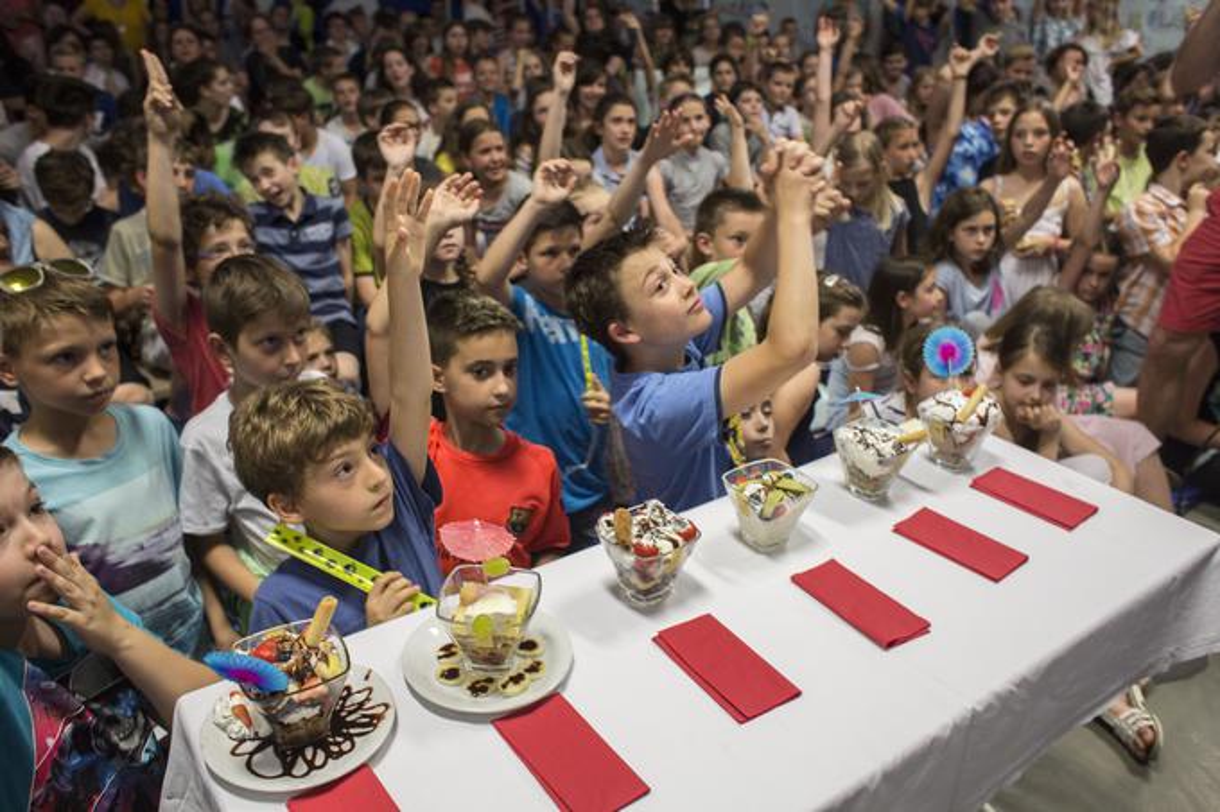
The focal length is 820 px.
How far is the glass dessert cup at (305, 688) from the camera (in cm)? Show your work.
Edges: (293, 622), (293, 749)
Physical size ≈ 15.9 cm
Size in pixels = 749 - 622 = 127 px
Depth = focal length × physical size / size in pixels = 820 × 15.9 / 127 = 102.7 cm
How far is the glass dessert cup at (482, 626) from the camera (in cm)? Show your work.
Edges: (484, 565), (484, 673)
Physical size ≈ 15.0 cm
Size in pixels = 673 - 565 = 108 px
Depth = focal length × physical size / size in pixels = 820 × 15.0 / 108 = 113.9 cm
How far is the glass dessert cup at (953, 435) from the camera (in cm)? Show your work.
Edges: (958, 389), (958, 472)
Physical size ≈ 16.7 cm
Size in pixels = 472 - 389 = 83 px
Depth = focal length × physical size / size in pixels = 820 × 16.7 / 83 = 165.0 cm
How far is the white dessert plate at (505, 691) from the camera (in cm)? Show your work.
Edges: (400, 666), (574, 662)
Physical size ≈ 24.2 cm
Size in pixels = √((574 - 400)² + (666 - 662)²) = 174 px
Depth = focal length × physical size / size in pixels = 820 × 24.2 / 174 = 114.0 cm
